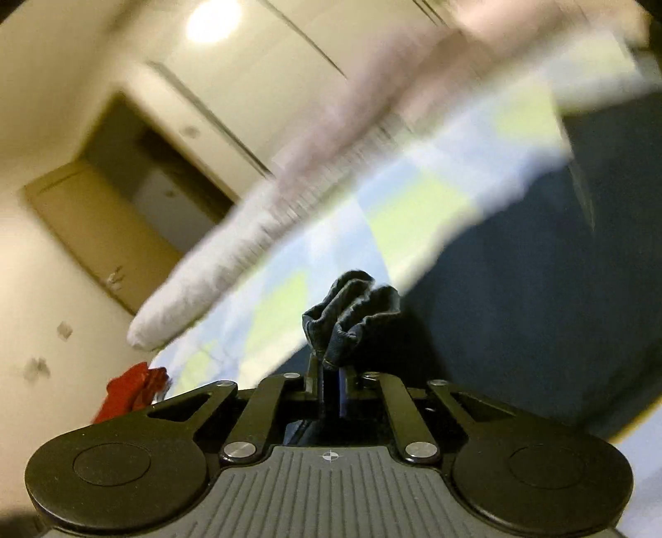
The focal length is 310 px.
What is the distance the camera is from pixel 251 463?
54mm

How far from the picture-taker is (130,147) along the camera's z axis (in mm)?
1961

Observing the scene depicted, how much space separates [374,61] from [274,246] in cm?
58.0

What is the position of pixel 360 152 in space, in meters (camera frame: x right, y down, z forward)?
(0.065, -0.326, 0.713)

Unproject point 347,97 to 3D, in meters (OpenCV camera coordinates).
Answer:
(0.034, -0.489, 0.702)

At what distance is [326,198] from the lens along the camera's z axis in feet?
2.46

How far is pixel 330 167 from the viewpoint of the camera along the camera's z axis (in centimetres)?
73.9

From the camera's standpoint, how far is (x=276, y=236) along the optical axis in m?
0.80

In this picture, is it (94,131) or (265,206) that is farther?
(94,131)

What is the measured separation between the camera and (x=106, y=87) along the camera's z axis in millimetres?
1583

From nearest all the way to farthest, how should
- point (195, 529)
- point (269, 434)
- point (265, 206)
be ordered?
point (195, 529), point (269, 434), point (265, 206)

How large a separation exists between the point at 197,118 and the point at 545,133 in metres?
2.19

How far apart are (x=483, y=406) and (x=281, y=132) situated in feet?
7.22

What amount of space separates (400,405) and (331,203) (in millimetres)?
701

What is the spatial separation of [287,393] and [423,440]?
0.149 feet

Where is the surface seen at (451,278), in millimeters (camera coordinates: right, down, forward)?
(106, -6, 266)

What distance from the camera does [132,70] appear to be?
1.50 meters

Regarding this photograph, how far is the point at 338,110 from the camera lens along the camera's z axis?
0.72 metres

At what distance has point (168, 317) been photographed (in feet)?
3.04

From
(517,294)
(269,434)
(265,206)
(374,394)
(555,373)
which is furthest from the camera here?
(265,206)

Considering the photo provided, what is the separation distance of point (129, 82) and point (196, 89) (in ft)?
2.00

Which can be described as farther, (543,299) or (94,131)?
(94,131)

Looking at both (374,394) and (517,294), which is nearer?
(374,394)
